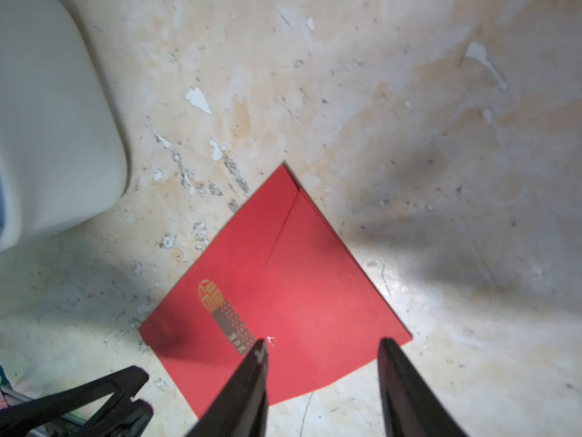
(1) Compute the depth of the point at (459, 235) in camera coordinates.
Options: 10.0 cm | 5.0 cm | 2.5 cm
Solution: 10.0 cm
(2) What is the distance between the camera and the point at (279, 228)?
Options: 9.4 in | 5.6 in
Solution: 5.6 in
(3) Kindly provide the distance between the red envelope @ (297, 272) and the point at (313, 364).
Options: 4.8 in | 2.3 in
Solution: 2.3 in
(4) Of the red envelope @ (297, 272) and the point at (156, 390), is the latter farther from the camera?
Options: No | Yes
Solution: Yes
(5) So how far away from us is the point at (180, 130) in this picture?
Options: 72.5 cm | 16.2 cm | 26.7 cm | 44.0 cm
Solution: 16.2 cm
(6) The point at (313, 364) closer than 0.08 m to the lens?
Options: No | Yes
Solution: No
